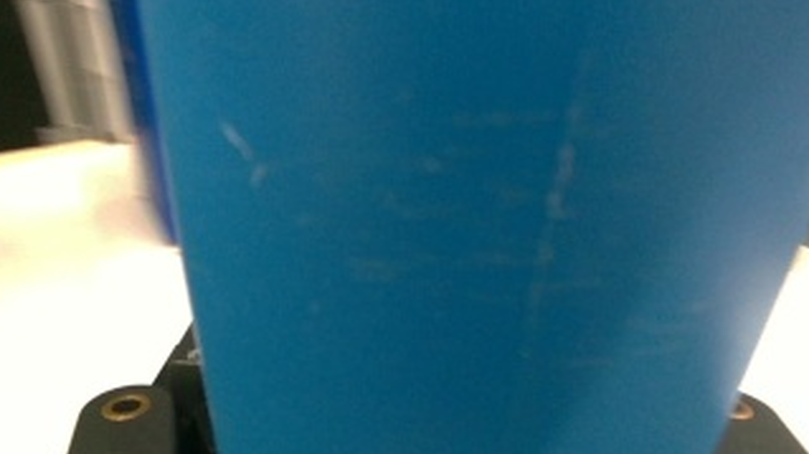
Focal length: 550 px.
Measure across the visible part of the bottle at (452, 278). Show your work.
Actual size ~ 5.3 cm
Opposite edges: (188, 278), (782, 278)
Size in the image = 782 - 188 = 594 px
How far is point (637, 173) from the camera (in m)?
0.04
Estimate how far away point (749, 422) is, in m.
0.07
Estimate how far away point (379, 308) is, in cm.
4.5
